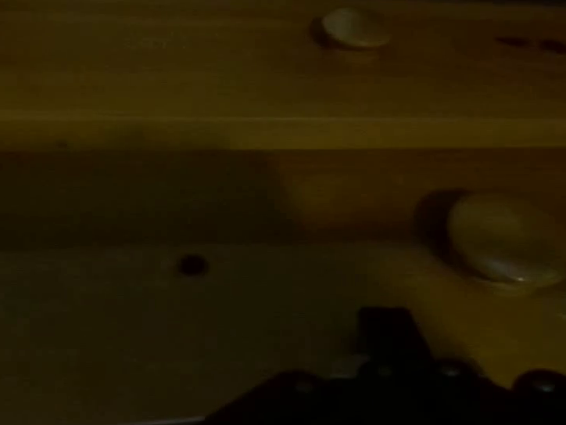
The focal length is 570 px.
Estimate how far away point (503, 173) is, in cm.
29.6
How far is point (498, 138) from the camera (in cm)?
32.2
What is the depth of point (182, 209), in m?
0.249
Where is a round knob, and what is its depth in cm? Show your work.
Location: (354, 30)
Endpoints: (322, 26), (387, 30)
Span in the image = sqrt((387 - 322)^2 + (30 - 26)^2) = 65 px
True span: about 4.3 cm
Distance = focal length * true span / span in the image = 570 * 4.3 / 65 = 37.7 cm
